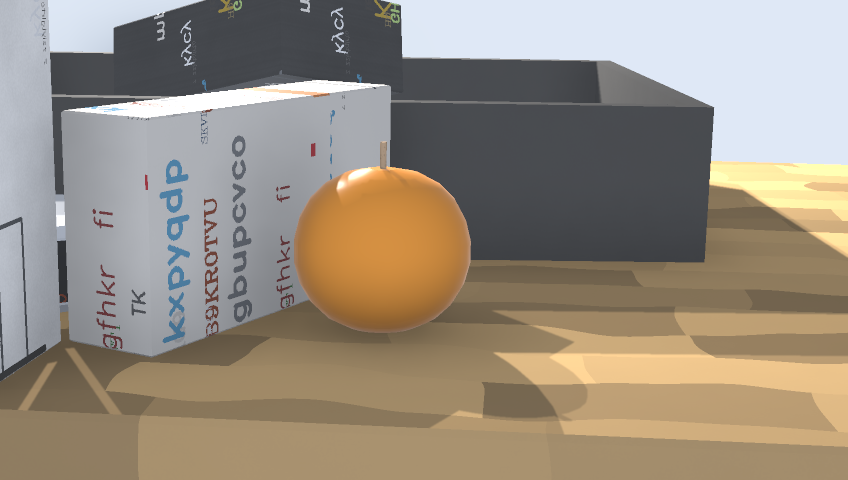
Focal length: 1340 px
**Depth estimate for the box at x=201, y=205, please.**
489 mm

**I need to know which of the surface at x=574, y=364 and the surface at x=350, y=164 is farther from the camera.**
The surface at x=350, y=164

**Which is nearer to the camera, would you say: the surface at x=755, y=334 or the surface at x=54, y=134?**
The surface at x=755, y=334

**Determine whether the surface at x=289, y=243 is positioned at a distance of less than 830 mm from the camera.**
Yes

